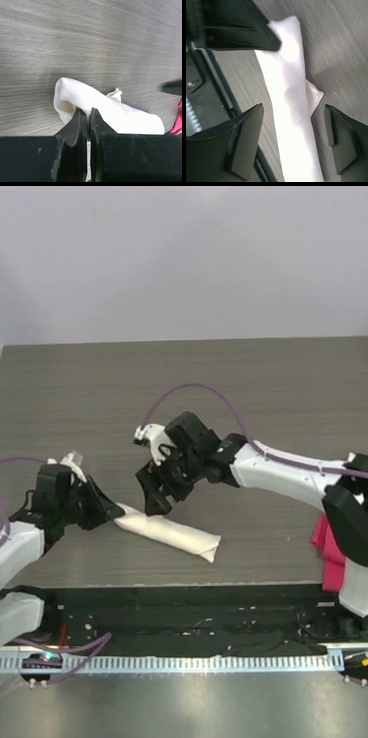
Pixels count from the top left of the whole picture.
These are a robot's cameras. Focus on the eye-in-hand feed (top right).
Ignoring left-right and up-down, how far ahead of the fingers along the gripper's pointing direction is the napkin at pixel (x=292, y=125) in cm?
That'd be 1.1cm.
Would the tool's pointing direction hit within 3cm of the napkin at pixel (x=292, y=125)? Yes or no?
no
